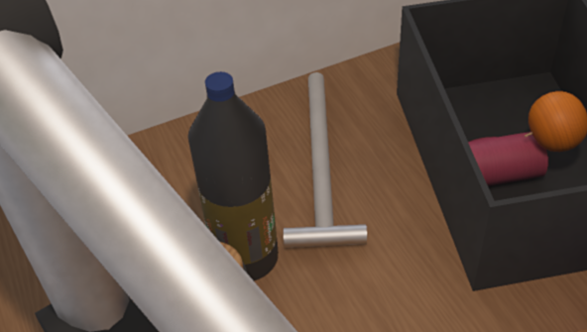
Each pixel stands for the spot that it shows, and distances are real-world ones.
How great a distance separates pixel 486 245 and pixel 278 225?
0.297 meters

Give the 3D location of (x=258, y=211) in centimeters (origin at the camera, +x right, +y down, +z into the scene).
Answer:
(-4.2, 5.4, 98.3)

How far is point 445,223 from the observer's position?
1.125m

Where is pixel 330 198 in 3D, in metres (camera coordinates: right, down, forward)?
(0.051, 0.045, 1.139)

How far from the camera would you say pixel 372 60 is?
1.359 m

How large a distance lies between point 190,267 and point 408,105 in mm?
705

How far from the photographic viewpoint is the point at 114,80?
1.398 meters

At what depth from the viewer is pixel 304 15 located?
148.1cm

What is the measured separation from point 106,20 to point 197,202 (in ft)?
1.156

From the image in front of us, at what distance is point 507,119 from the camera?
1.250 m

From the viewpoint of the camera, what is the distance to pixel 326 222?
1104 mm

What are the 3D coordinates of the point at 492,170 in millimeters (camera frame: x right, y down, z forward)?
(271, 7, 1118)

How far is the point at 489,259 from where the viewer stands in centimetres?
100.0

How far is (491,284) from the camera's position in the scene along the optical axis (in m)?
1.045

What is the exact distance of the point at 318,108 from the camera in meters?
1.252

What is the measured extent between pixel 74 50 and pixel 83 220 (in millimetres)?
774
